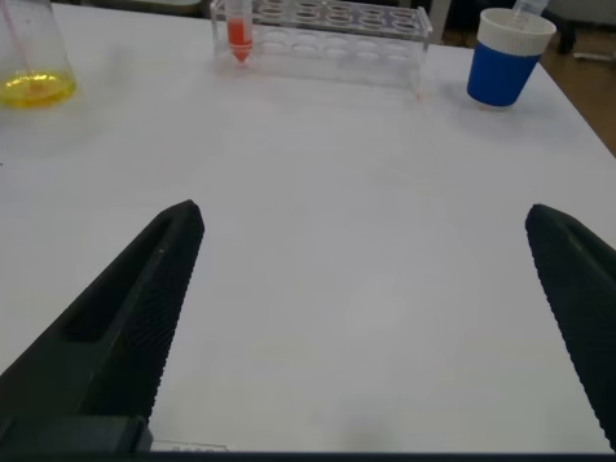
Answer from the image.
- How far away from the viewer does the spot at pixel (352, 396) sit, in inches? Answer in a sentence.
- The estimated depth of the spot at pixel (352, 396) from the camera is 8.9 in.
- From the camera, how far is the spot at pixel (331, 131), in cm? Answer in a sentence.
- The spot at pixel (331, 131) lies at roughly 42.1 cm from the camera.
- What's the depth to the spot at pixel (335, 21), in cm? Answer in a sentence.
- The spot at pixel (335, 21) has a depth from the camera of 46.7 cm.
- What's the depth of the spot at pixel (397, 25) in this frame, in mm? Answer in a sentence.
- Looking through the camera, the spot at pixel (397, 25) is about 472 mm away.
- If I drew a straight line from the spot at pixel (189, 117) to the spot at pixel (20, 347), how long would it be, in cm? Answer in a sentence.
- The actual distance between the spot at pixel (189, 117) and the spot at pixel (20, 347) is close to 26.1 cm.
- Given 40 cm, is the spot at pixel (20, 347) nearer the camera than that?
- yep
